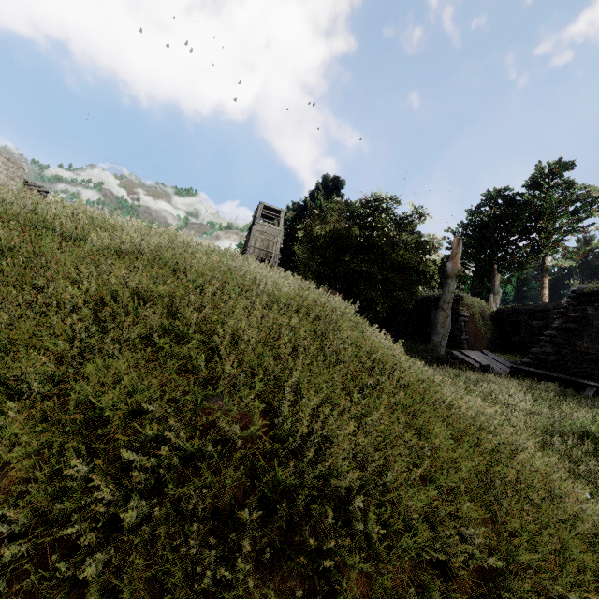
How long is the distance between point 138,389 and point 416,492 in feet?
4.63

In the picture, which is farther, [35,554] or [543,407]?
[543,407]

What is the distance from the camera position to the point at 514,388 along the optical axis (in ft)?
20.6

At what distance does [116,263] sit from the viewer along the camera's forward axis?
1.99 meters

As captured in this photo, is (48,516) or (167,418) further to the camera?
(167,418)

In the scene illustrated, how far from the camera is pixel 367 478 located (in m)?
1.34

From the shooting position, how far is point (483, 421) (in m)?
2.12

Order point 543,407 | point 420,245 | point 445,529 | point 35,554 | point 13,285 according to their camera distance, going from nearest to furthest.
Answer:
point 35,554 < point 445,529 < point 13,285 < point 543,407 < point 420,245

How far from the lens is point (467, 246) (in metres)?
28.5

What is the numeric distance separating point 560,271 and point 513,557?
48.9m

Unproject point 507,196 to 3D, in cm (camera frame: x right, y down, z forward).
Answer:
(1786, -887, 2569)

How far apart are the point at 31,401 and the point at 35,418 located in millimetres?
76

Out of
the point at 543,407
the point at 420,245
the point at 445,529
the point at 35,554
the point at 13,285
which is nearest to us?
the point at 35,554

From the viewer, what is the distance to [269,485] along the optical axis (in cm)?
128

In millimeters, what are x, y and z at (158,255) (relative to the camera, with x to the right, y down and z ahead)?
(-1131, -349, 2404)

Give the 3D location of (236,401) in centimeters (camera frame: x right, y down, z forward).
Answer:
(-29, 47, 139)

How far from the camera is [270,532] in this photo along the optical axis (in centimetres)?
120

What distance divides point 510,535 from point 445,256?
43759 millimetres

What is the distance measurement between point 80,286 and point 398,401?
2045mm

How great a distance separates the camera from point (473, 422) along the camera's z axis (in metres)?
2.08

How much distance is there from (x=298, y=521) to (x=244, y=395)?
580 mm

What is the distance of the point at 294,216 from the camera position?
38875 mm
